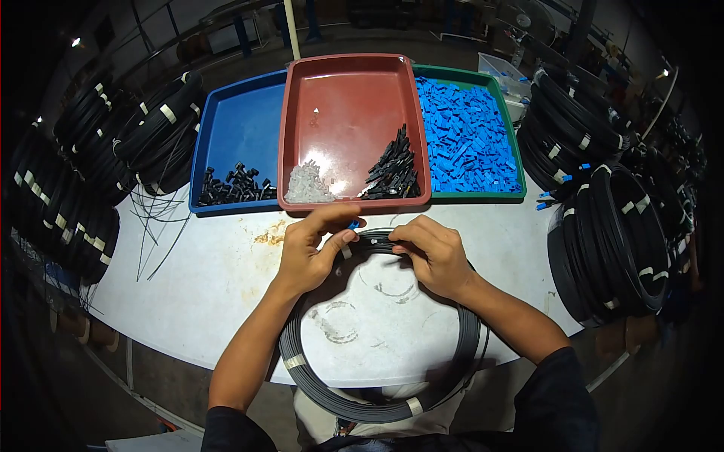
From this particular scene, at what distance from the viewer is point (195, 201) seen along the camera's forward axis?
15.98 inches

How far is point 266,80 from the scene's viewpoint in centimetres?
44.8

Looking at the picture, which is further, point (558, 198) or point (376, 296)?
point (558, 198)

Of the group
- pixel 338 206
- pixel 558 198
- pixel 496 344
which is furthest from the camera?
pixel 558 198

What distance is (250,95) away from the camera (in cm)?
45.0

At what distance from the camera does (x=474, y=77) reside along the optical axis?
42.2 cm

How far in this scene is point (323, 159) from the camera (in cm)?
43.6

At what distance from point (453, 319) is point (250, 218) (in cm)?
40.3

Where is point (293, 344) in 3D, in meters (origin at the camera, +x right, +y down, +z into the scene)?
(-0.092, 0.162, 0.285)

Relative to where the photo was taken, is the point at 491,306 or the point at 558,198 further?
the point at 558,198

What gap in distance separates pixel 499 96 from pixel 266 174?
1.825 ft

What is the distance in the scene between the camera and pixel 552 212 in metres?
0.397

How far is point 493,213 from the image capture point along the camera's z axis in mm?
409

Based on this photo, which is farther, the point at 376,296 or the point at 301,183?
the point at 301,183

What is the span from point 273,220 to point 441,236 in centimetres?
29.9

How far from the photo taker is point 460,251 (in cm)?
25.8

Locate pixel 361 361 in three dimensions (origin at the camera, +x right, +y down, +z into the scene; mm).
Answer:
(2, 192, 297)

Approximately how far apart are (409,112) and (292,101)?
0.788 ft

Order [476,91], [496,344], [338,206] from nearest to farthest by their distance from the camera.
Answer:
[338,206]
[496,344]
[476,91]

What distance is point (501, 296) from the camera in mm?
271

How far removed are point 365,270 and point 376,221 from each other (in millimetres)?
90

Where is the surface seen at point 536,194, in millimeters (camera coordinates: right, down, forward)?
(411, -79, 422)

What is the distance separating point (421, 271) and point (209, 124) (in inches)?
21.94
